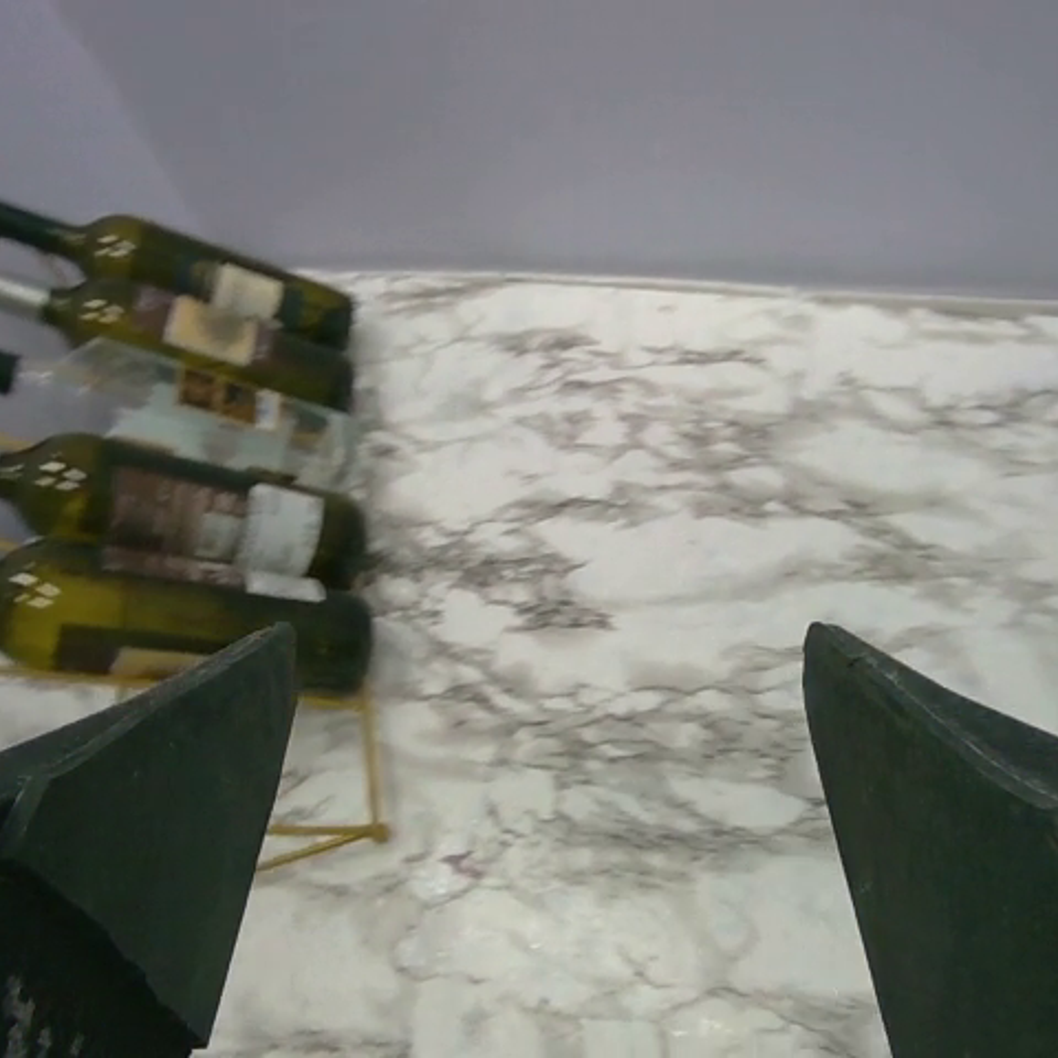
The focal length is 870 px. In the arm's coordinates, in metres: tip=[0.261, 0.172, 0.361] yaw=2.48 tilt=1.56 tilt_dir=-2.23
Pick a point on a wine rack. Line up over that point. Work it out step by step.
Wine rack: pixel (325, 836)
Spot straight below the gripper: (755, 1025)
Offset right in the picture ≈ -0.243 m
Offset up in the picture ≈ 0.114 m
Picture right, in the arm's axes = (cos(yaw), sin(yaw)) = (cos(2.48), sin(2.48)) = (-0.789, 0.614)
Picture up, in the arm's axes = (-sin(yaw), cos(yaw)) = (-0.614, -0.789)
Move = offset right · picture right + offset up · picture up = -0.243 · (-0.789, 0.614) + 0.114 · (-0.614, -0.789) = (0.122, -0.239) m
Target = tip + move = (0.261, 0.172) + (0.122, -0.239) = (0.383, -0.067) m
Distance to move = √(0.122² + (-0.239)²) = 0.268 m
Lined up already (within 0.02 m)? 0.268 ≥ 0.02, so no
